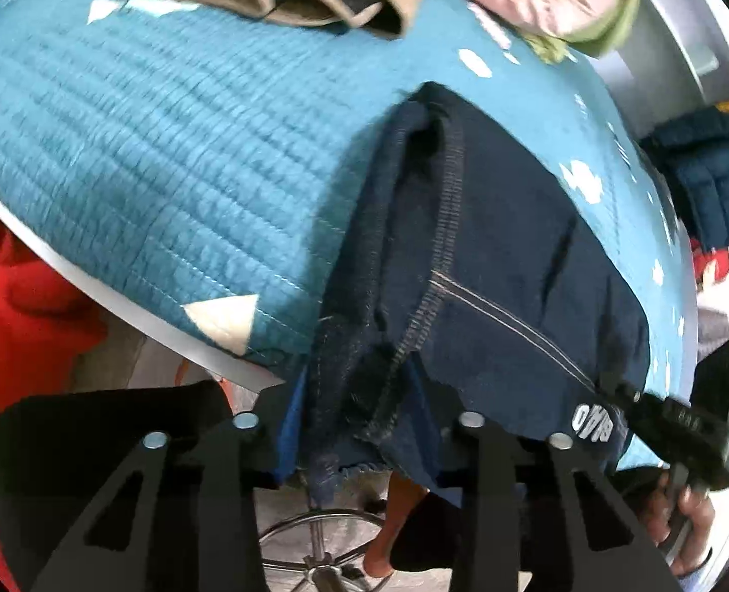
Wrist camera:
### Determine whether the spot at [349, 118] is positioned at a distance of less than 38 centimetres from the camera. True or false?
true

### Checking: how far is the spot at [579, 148] from my camera right now, in cm? Round it. Digits only.
34

### Kindly provide the distance between the teal quilted cover at pixel [156, 162] and the spot at [434, 462]. (in cm) Round it. Digits only.
18

